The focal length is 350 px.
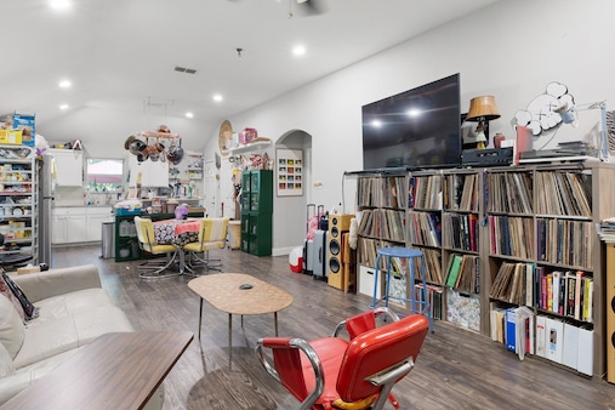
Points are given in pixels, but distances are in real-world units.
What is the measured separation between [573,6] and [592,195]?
152 cm

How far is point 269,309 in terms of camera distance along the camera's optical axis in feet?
8.07

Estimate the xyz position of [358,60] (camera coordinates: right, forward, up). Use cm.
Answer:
(68, 469, 195)

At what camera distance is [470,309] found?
10.7ft

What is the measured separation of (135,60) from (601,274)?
549cm

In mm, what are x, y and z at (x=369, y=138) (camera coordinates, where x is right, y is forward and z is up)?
(735, 4211, 795)

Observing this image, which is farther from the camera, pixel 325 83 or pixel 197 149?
pixel 197 149

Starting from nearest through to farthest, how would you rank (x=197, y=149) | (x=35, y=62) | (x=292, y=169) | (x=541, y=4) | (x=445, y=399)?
(x=445, y=399) < (x=541, y=4) < (x=35, y=62) < (x=292, y=169) < (x=197, y=149)

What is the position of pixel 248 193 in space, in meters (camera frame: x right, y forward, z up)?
(-1.15, 6.76, 0.23)

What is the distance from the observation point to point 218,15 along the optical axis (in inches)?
136

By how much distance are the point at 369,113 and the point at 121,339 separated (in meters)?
3.53

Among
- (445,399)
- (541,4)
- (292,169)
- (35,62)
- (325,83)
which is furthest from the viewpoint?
(292,169)

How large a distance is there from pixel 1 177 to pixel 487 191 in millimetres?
5920

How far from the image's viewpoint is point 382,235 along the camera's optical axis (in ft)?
13.1

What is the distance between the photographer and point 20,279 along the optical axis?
2703mm

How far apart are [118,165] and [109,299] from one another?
7.37m

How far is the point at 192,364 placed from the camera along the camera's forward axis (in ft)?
8.54

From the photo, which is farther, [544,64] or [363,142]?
[363,142]

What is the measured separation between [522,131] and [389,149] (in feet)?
4.39

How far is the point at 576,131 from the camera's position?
2815 mm

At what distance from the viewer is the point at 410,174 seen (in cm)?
365

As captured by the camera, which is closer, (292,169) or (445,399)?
(445,399)

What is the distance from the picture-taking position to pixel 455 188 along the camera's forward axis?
3.30m
